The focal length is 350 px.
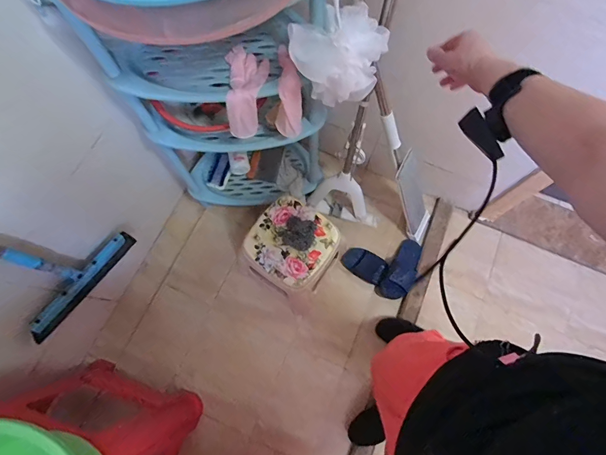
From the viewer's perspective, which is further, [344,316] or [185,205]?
[185,205]

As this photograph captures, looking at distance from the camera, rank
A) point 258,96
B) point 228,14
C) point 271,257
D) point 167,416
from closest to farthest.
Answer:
point 228,14 < point 258,96 < point 271,257 < point 167,416

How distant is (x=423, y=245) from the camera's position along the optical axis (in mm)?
1275

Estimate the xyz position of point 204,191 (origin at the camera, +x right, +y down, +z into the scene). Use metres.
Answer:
(-0.339, -0.125, 1.223)

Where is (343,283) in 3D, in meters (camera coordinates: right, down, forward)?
(0.145, 0.202, 1.258)

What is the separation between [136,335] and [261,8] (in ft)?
3.488

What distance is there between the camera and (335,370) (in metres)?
1.152

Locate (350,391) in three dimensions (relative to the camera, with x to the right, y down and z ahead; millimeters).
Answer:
(153, 528, 1133)

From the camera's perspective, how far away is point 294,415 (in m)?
1.146

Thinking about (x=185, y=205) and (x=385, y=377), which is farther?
(x=185, y=205)

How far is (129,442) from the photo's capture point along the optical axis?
41.20 inches

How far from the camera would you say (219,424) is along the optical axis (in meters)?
1.145

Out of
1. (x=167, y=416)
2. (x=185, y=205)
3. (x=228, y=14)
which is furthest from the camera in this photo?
(x=185, y=205)

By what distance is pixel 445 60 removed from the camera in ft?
1.609

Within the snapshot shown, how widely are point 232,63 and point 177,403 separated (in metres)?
1.023

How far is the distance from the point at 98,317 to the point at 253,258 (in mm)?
577

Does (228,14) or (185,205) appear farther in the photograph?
(185,205)

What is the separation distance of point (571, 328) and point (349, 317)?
803 mm

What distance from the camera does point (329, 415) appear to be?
113.1cm

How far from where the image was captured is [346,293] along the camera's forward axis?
125.0 centimetres

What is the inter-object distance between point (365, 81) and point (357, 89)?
22 mm

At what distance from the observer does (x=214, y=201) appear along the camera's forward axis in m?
1.239

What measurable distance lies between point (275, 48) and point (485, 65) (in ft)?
1.579
